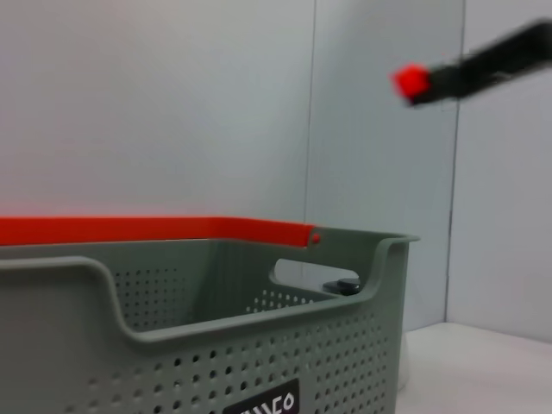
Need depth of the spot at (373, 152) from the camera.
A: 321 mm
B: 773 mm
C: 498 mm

B

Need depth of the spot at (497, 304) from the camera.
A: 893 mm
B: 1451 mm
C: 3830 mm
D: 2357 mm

A

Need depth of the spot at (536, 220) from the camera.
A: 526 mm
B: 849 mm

B

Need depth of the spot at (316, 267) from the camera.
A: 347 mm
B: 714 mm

B

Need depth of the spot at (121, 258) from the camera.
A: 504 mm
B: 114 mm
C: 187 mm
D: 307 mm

A

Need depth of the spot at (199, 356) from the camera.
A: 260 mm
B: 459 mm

A

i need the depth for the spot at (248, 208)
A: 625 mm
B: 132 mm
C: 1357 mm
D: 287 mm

A

